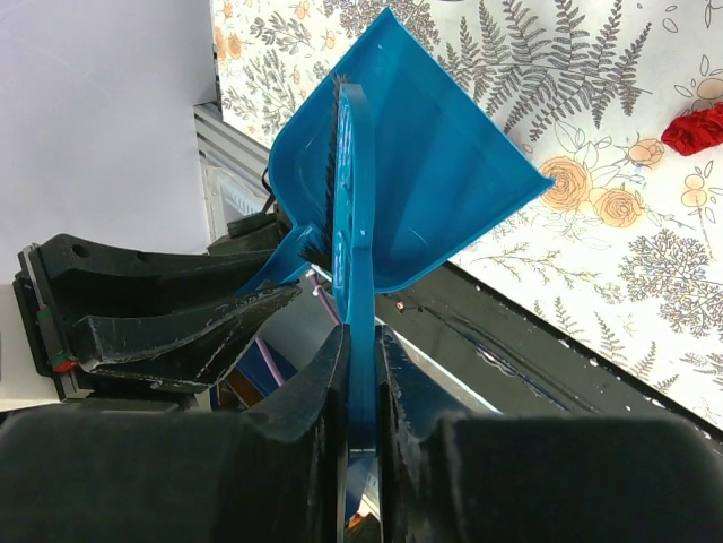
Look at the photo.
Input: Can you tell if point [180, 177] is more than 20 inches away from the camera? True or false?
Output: true
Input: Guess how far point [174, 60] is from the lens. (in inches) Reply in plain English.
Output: The distance from the camera to point [174, 60] is 24 inches.
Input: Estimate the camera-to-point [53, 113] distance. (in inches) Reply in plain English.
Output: Point [53, 113] sits 21 inches from the camera.
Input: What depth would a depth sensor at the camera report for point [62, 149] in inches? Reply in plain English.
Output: Looking through the camera, point [62, 149] is about 22 inches away.
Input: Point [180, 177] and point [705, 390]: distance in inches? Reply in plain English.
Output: The distance from point [180, 177] to point [705, 390] is 28 inches.
